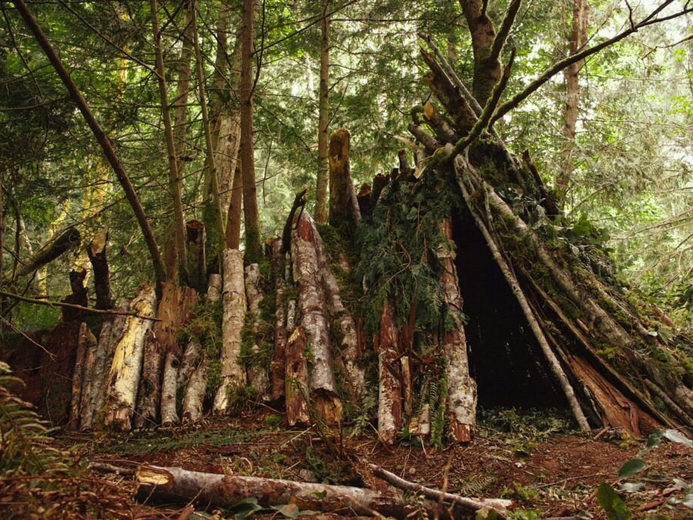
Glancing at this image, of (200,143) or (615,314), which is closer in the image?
(615,314)

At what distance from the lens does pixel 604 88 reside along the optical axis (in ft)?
39.3

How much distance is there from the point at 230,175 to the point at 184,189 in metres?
1.99

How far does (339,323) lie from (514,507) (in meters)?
2.80

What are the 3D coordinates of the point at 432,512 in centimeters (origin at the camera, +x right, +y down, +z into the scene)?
(48, 140, 259)

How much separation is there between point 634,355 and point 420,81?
703 cm

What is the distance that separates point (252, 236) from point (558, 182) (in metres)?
6.24

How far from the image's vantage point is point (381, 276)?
501 cm

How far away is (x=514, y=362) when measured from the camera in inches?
201

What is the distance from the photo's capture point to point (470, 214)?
5277 millimetres

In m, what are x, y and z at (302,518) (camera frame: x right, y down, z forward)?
(-0.23, 1.36, 2.47)

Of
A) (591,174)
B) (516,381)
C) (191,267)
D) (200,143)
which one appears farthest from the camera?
(200,143)

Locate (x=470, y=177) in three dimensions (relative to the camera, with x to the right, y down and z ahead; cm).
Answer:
(140, -94, 526)

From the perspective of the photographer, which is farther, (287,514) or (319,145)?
(319,145)

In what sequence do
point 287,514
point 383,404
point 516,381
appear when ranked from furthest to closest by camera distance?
point 516,381, point 383,404, point 287,514

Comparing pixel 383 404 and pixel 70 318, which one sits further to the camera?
pixel 70 318

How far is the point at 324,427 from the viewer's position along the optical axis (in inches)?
137

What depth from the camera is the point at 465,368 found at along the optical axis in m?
4.12

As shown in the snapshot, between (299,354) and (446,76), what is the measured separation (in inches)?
148

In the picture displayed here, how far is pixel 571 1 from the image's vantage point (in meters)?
10.3

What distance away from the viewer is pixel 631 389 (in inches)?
150

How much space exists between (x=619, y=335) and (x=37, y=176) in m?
7.17

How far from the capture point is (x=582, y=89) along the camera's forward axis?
452 inches
